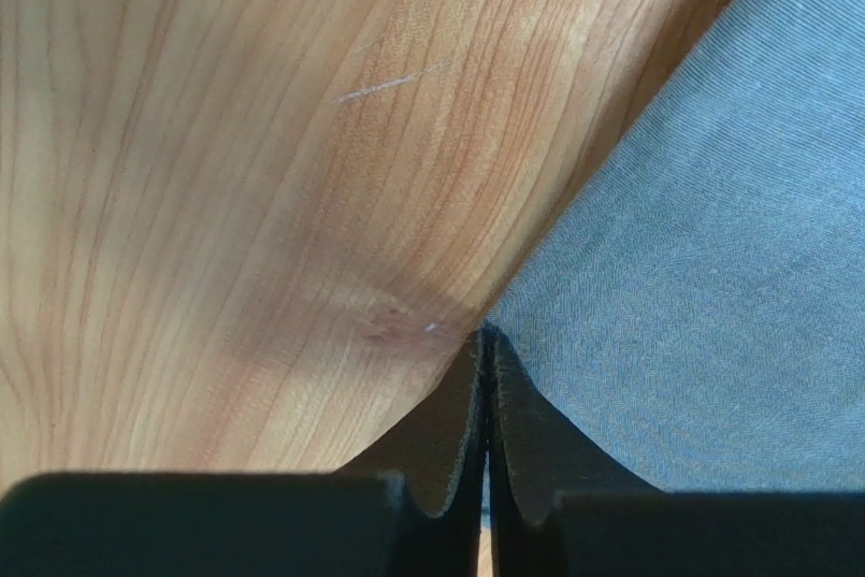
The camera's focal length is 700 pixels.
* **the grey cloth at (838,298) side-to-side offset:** Right: 7.3 cm.
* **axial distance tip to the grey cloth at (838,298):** 0.7 cm.
